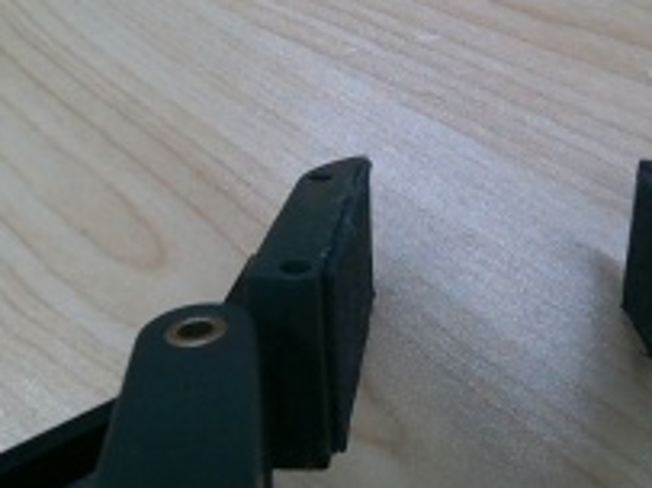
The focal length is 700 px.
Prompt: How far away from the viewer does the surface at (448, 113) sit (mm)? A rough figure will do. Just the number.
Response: 124

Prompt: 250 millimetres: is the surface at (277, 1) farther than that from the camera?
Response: Nope

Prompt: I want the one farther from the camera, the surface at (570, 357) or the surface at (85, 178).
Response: surface at (85, 178)

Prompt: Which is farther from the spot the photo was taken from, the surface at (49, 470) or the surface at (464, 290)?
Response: surface at (464, 290)

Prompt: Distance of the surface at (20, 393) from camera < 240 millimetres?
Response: Yep

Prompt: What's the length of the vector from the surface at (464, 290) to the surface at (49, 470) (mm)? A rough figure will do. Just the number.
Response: 62

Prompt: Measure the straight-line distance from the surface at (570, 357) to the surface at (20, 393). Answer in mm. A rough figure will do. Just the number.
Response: 82

